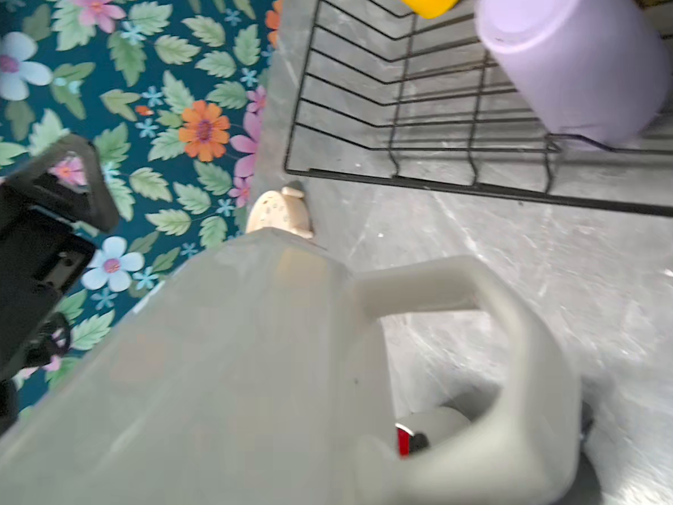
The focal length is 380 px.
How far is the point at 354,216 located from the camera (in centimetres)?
50.1

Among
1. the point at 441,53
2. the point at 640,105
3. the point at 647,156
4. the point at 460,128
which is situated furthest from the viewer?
the point at 441,53

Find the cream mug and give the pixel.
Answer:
[202,408]

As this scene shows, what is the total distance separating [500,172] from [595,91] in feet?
0.479

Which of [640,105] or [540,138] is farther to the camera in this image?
[540,138]

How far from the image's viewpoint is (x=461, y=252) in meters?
0.369

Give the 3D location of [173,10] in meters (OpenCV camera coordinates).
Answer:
(-0.280, -0.403, 0.703)

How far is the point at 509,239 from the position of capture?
32.9 cm

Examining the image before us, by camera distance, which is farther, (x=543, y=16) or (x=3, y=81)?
(x=3, y=81)

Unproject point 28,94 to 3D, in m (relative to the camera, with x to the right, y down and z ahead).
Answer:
(-0.442, -0.219, 0.618)

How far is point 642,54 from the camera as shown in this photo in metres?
0.192

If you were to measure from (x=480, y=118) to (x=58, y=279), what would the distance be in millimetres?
370

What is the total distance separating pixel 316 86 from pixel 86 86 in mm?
364

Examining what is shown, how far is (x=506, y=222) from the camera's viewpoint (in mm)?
333

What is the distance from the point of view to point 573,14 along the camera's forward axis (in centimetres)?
16.1

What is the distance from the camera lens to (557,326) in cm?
29.1

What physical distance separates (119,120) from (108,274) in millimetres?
246

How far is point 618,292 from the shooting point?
25.9 cm
